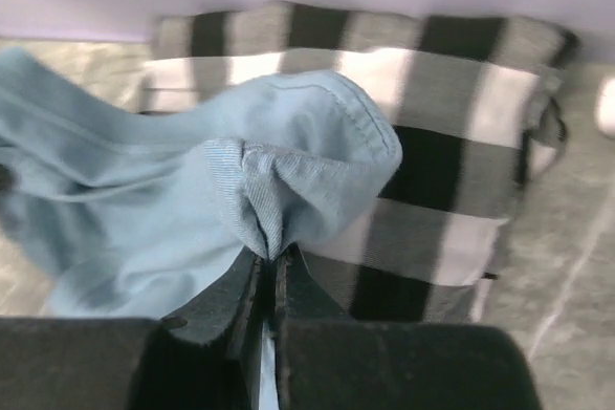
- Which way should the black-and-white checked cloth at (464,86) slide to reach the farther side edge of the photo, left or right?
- Left
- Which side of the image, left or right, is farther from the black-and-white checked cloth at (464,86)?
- Left
